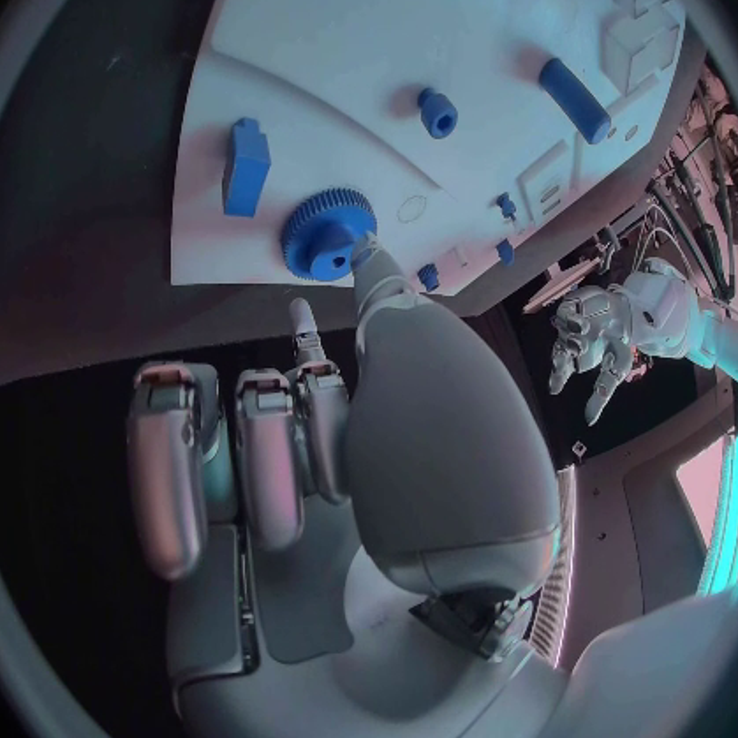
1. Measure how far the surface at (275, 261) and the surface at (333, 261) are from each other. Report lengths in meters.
About 0.043 m, straight-line.
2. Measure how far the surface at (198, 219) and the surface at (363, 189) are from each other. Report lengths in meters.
About 0.089 m, straight-line.
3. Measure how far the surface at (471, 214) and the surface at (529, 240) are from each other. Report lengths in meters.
About 0.200 m, straight-line.
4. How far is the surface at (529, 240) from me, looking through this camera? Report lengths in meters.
Maybe 0.293 m.
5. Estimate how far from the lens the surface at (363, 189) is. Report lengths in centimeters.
Roughly 11.8 cm.
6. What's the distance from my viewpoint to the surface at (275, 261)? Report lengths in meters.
I'd say 0.140 m.
